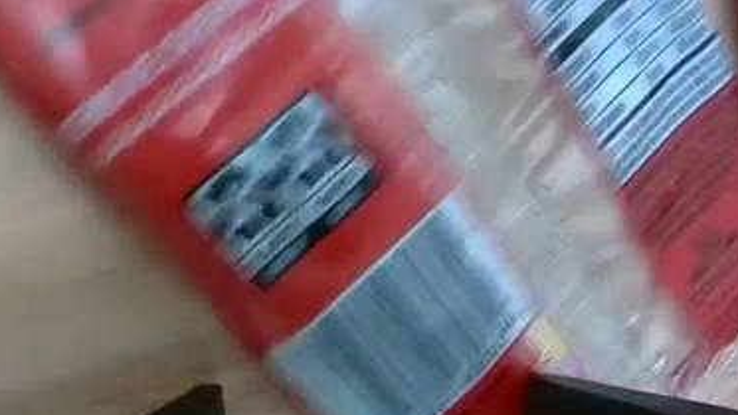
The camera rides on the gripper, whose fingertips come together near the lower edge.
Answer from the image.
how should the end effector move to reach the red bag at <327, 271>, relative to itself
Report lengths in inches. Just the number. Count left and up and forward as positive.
(0.3, 1.1, -0.3)
